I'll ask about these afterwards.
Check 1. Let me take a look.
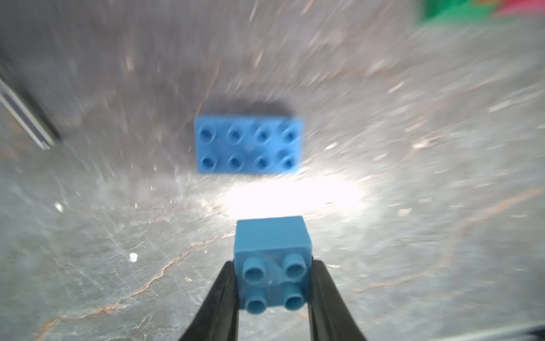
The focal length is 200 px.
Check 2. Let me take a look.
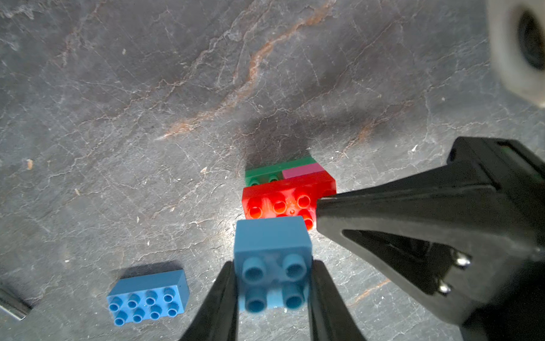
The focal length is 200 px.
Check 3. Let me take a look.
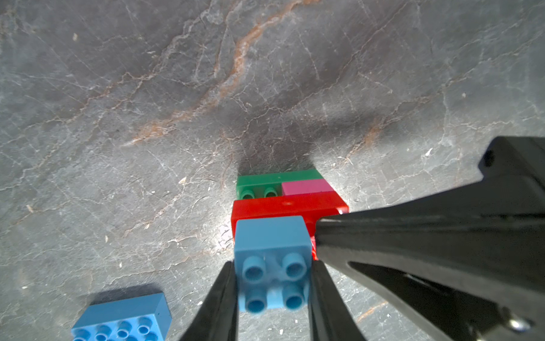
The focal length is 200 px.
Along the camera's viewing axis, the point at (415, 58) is 14.6 centimetres out.
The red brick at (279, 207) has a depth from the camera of 11.3 centimetres.
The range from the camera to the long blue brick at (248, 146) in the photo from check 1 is 12.2 centimetres.
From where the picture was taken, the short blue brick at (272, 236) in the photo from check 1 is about 8.8 centimetres away.
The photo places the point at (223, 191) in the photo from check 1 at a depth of 15.1 centimetres.
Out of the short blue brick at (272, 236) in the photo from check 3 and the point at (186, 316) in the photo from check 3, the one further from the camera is the point at (186, 316) in the photo from check 3.
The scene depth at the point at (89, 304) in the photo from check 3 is 18.0 centimetres.
